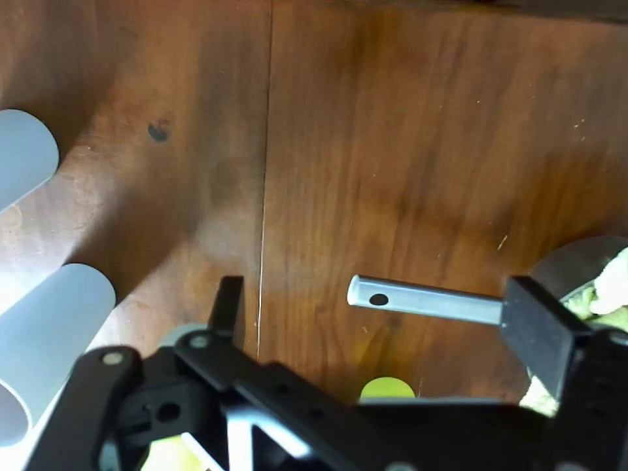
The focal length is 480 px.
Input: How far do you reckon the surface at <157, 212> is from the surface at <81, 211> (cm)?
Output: 7.9cm.
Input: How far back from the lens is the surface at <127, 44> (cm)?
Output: 38.7cm.
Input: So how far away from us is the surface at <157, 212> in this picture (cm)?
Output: 45.2cm.
